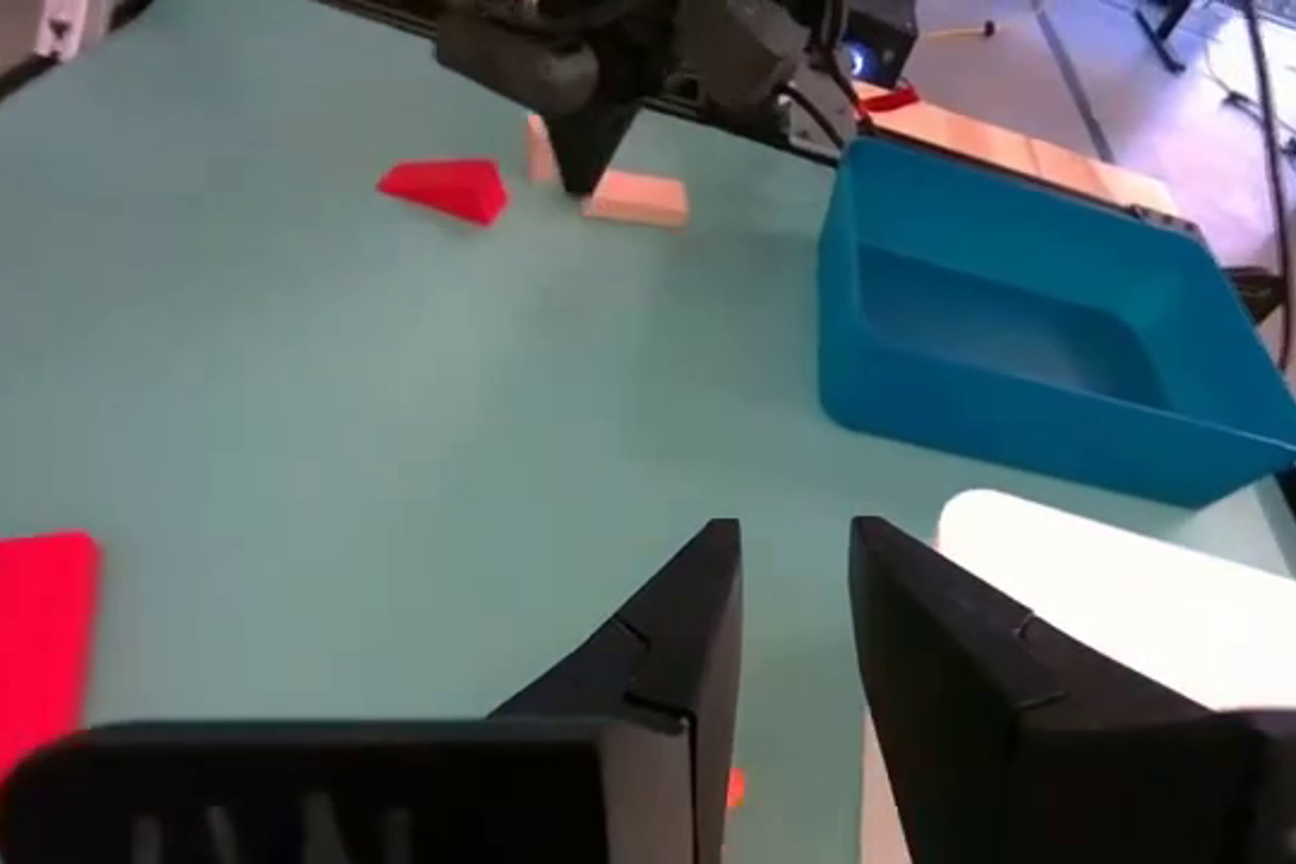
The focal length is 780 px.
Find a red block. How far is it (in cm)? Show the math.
Pixel: (447, 183)
Opposite edges: (397, 163), (504, 198)
Apparent size = sqrt((504 - 397)^2 + (198 - 163)^2) = 113 px
Physical size: about 6.1 cm
Distance = focal length * physical size / apparent size = 780 * 6.1 / 113 = 42.1 cm
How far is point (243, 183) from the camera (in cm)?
39.3
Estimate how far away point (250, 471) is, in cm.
29.6
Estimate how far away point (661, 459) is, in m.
0.35
